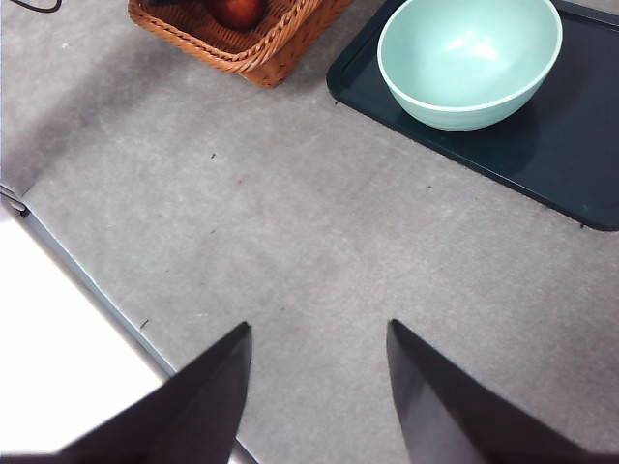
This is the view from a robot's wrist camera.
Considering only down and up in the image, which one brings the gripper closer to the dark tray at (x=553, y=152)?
up
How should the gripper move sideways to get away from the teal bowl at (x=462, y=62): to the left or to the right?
left
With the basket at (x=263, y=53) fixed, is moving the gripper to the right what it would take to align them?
No.
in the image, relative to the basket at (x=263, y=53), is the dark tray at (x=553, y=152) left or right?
right
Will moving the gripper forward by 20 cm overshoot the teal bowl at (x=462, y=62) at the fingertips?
No.
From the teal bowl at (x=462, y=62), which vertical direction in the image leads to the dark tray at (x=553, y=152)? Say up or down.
down
